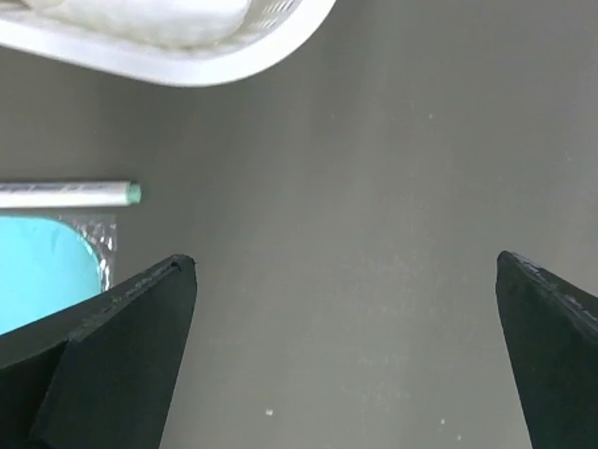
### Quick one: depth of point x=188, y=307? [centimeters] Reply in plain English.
Measured from the camera, point x=188, y=307 is 14.8 cm away.

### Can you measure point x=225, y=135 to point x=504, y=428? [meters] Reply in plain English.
Point x=504, y=428 lies at a distance from point x=225, y=135 of about 0.302 m.

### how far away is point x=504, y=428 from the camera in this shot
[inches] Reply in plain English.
From where the picture was taken, point x=504, y=428 is about 15.5 in away.

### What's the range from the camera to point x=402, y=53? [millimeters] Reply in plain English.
From the lens, point x=402, y=53 is about 316 mm away.

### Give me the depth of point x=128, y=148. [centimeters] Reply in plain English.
In this image, the depth of point x=128, y=148 is roughly 30.5 cm.

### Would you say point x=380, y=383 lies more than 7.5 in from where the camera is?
yes

